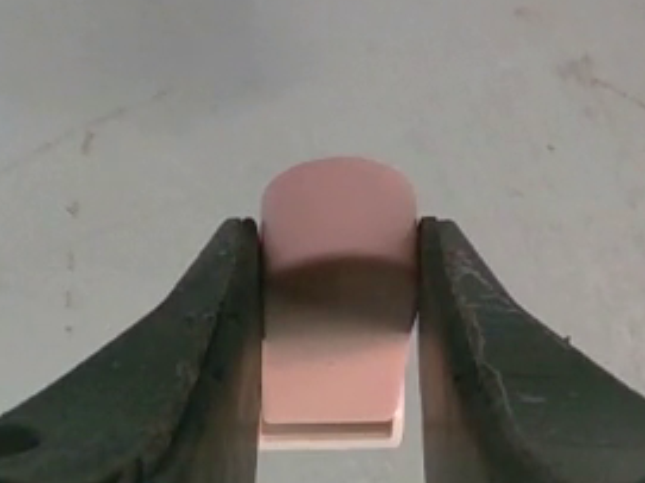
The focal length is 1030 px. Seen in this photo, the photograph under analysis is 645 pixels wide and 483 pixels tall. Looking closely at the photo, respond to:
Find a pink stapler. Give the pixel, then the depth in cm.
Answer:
(336, 258), 13.4 cm

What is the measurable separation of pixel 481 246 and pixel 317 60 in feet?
0.23

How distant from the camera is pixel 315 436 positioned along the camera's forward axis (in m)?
0.17

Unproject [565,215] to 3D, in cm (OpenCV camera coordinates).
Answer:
(7.0, -0.8, 29.3)

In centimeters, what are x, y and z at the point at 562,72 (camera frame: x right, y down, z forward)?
(6.7, -4.7, 28.1)

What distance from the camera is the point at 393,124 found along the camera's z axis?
0.929 ft

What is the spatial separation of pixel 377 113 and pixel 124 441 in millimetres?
216

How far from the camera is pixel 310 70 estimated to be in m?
0.28

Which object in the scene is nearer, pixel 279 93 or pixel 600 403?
pixel 600 403

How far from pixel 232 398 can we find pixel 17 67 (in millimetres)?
200

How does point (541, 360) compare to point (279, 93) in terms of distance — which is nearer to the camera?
point (541, 360)

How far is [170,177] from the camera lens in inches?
11.23

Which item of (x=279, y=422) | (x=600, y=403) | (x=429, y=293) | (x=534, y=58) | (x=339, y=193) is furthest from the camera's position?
(x=534, y=58)

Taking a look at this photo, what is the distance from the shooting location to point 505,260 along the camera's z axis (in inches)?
11.68

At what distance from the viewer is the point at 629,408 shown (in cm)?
8.1

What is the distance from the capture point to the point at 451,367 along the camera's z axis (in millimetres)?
94

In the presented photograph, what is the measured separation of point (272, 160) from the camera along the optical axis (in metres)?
0.28
